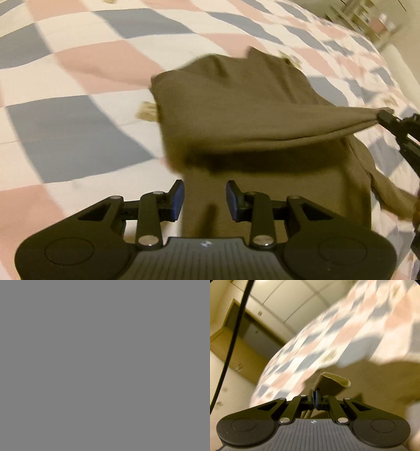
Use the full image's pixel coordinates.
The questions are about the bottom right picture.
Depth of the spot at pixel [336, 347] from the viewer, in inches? Around 16.1 inches
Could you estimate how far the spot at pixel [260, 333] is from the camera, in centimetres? Around 289.9 centimetres
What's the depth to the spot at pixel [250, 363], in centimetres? Around 190.4 centimetres
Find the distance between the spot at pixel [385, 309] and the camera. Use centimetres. Around 29.2 centimetres
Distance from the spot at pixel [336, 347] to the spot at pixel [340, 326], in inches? Around 6.0 inches
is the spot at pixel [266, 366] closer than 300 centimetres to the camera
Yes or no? Yes
